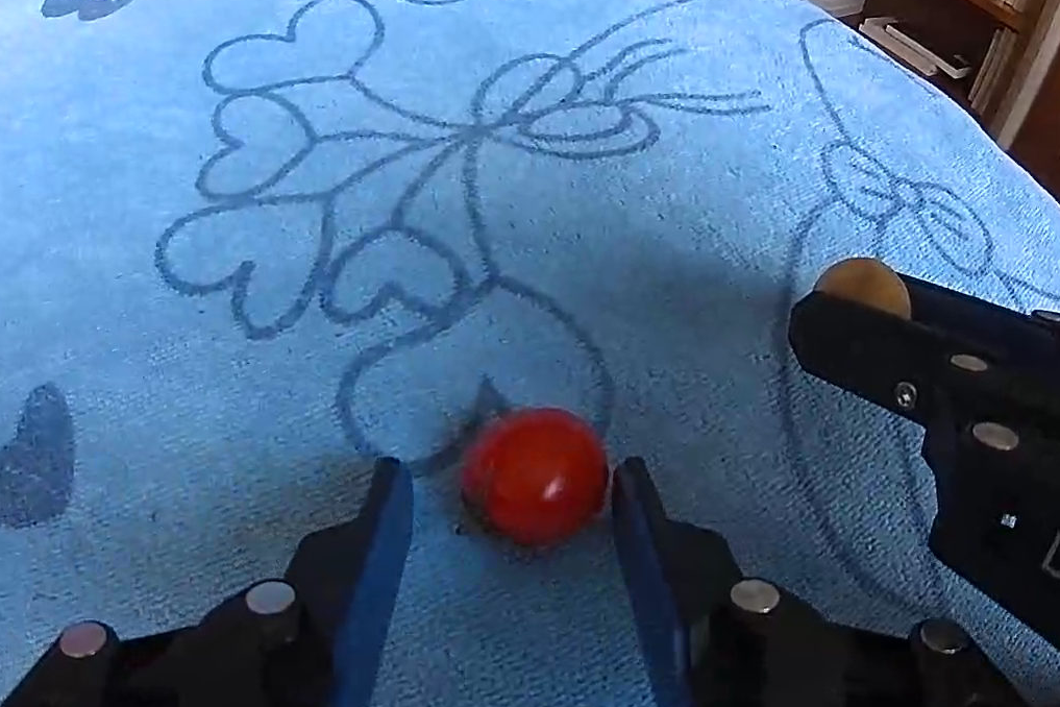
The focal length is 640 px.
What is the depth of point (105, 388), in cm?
13.4
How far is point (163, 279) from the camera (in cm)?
15.4
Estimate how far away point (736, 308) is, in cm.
16.1
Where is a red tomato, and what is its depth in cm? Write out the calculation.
Location: (534, 473)
Edge pixels: (487, 524), (587, 424)
Size in the image = √((587 − 487)² + (524 − 424)²) = 141 px
Real size ≈ 2.6 cm
Distance = focal length × real size ÷ size in the image = 640 × 2.6 ÷ 141 = 11.8 cm
